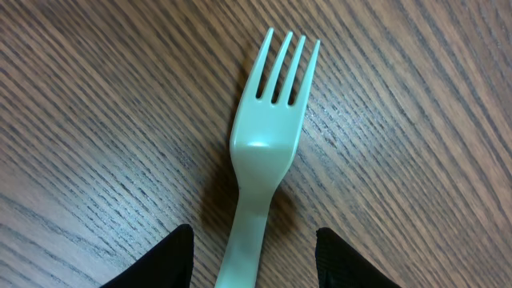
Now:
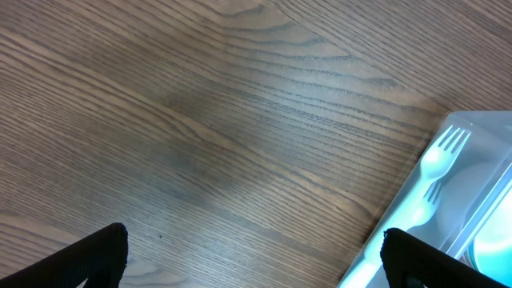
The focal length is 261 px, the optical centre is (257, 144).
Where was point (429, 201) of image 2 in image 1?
out of view
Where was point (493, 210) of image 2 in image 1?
out of view
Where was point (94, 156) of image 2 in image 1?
[351, 206]
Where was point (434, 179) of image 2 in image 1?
out of view
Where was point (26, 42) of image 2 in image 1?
out of view
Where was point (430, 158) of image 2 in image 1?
out of view
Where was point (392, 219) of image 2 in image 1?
out of view
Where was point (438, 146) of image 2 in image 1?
out of view
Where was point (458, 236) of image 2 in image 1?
out of view
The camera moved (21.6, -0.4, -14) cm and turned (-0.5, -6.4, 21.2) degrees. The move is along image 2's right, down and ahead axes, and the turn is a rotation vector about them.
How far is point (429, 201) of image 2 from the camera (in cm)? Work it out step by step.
Match in image 1: out of view, so can't triangulate
Estimated depth ≈ 26.0 cm
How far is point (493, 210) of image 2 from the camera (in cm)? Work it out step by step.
Match in image 1: out of view, so can't triangulate
Estimated depth ≈ 20.8 cm
